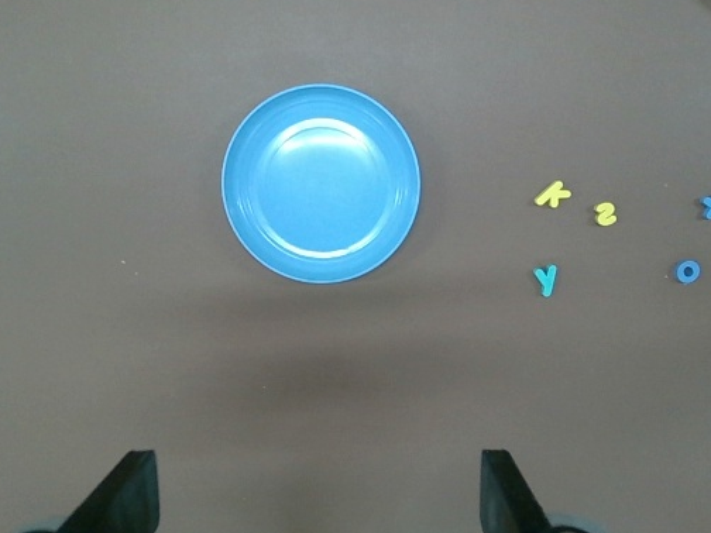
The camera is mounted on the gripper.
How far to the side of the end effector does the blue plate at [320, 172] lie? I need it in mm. For the blue plate at [320, 172]: 26 millimeters left.
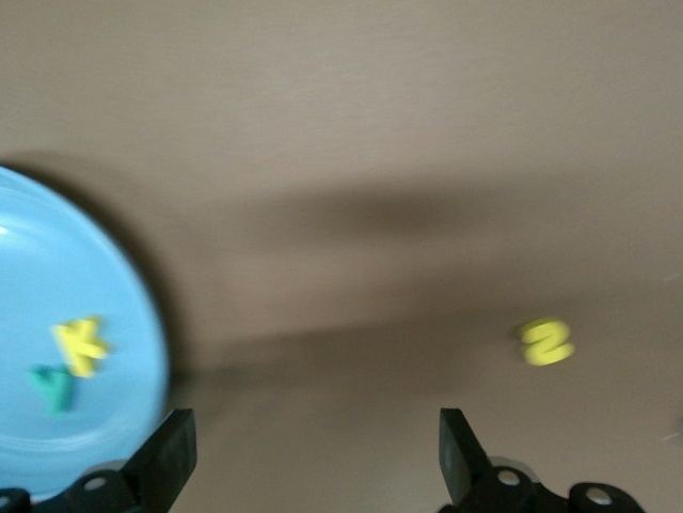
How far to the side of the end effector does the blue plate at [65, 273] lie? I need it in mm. For the blue plate at [65, 273]: 143 millimeters left.
